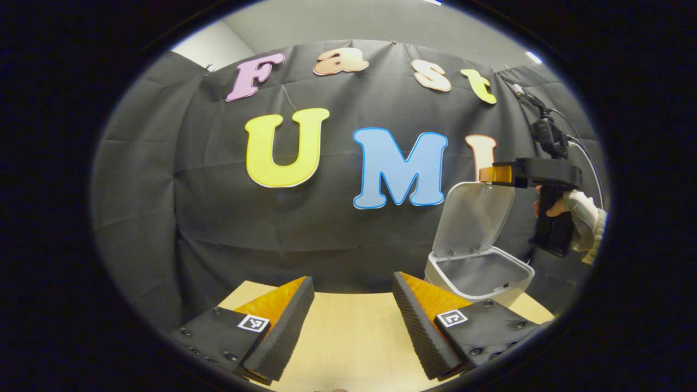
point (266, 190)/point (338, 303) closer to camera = Point (338, 303).
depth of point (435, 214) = 0.647 m.
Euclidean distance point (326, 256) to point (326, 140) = 0.512 m.
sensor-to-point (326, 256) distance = 0.652 m.
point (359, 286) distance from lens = 0.666 m.
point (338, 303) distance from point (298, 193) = 0.496 m.
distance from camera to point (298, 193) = 0.634 m.
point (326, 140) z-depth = 0.625 m.
